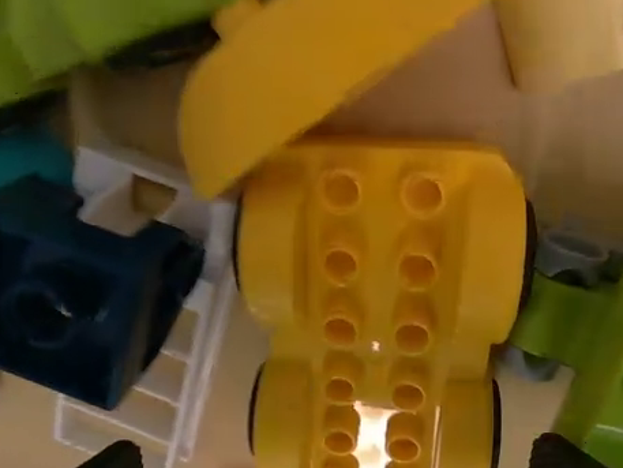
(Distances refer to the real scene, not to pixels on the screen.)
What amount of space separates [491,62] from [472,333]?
0.059 meters

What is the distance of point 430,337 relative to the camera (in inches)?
4.01

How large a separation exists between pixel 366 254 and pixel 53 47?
0.075 m

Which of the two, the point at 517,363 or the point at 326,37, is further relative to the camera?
the point at 517,363

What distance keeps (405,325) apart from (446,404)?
0.021 meters

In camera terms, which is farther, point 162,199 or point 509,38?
point 162,199

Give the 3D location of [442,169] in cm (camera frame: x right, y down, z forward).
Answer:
(2.4, -1.1, 9.6)

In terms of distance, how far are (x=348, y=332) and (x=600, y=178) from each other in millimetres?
68

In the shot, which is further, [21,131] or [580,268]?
[21,131]

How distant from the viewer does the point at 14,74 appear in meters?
0.115

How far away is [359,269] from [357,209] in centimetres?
1.1

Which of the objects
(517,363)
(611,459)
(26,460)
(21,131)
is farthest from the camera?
(26,460)

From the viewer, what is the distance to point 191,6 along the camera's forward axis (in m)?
0.098

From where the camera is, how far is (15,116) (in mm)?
132

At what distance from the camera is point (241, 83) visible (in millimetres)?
95

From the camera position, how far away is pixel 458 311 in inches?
3.85

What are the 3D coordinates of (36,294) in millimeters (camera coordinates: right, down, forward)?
(-52, 11, 101)

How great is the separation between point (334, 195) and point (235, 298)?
0.188 feet

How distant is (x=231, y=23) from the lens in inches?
3.68

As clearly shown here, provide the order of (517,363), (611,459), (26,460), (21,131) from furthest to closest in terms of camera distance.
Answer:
(26,460) > (21,131) > (517,363) > (611,459)

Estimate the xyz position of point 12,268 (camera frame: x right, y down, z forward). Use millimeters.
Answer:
(-56, 7, 101)

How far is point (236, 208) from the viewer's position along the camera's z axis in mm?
114

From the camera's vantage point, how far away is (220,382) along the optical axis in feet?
0.526
